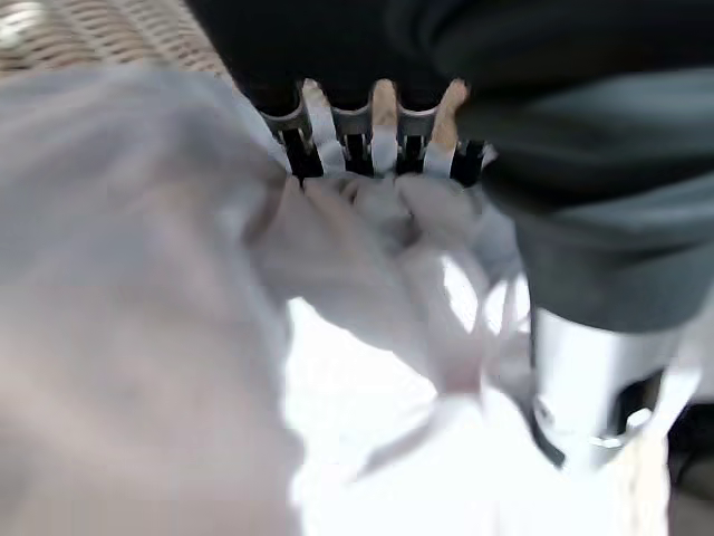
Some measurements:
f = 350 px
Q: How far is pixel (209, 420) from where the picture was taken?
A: Somewhere near 11 cm.
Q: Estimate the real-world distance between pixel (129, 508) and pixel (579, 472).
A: Just about 13 cm.
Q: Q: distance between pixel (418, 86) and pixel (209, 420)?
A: Roughly 12 cm in a straight line.
